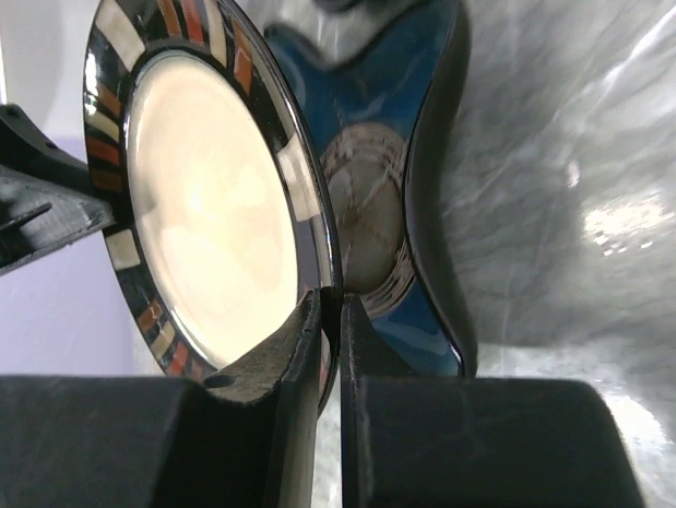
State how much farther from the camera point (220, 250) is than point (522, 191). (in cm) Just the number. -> 6.1
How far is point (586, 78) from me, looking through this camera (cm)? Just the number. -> 14.2
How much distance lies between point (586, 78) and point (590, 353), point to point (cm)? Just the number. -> 9.4
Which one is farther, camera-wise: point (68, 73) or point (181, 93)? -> point (68, 73)
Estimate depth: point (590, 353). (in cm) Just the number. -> 14.4
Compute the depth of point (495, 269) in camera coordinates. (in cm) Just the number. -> 17.3
